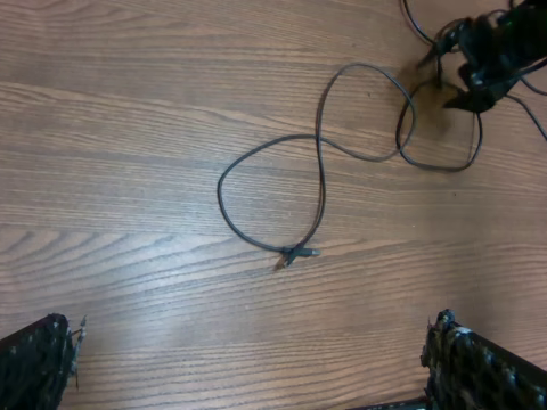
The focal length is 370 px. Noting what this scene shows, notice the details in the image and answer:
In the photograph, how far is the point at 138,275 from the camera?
1.275 ft

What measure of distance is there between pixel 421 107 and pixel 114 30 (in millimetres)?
465

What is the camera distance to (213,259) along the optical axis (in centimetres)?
42.3

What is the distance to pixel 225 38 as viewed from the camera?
1.632 ft

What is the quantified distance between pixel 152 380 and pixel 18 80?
35.2 cm

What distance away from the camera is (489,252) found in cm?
58.8

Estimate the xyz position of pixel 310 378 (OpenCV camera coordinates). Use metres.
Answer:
(0.043, 0.204, 0.436)

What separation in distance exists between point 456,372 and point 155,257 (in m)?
0.356

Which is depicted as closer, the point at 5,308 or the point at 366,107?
the point at 5,308

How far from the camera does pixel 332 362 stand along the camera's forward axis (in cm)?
45.0

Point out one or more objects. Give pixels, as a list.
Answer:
- looped cable [323,195]

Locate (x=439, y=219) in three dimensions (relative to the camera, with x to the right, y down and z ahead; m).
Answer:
(0.247, 0.021, 0.565)

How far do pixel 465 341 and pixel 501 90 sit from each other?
523mm

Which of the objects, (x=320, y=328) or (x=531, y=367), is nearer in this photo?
(x=531, y=367)

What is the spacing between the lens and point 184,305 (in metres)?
0.400

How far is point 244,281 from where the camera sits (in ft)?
1.415

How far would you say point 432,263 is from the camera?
0.541 metres

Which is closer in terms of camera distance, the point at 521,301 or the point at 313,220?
the point at 313,220
